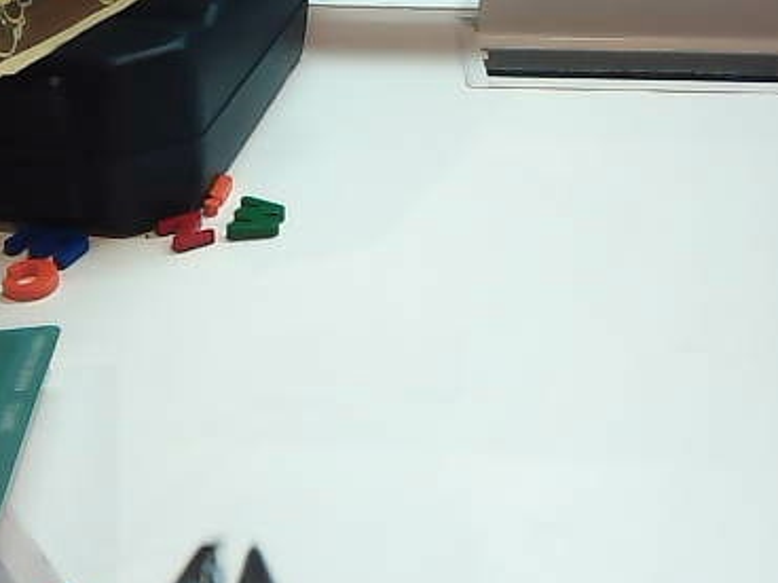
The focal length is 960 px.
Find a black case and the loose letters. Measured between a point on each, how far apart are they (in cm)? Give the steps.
Black case: pixel (49, 108), depth ≈ 40.7 cm
Loose letters: pixel (258, 229), depth ≈ 44.1 cm
Offset across the image ≈ 10.1 cm
Depth offset = 44.1 - 40.7 = 3.4 cm
Total distance = sqrt(offset across the image^2 + depth offset^2) = sqrt(10.1^2 + 3.4^2) = 10.7 cm
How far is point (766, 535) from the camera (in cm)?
29.3
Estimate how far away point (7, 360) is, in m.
0.324
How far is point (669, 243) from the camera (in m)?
0.438
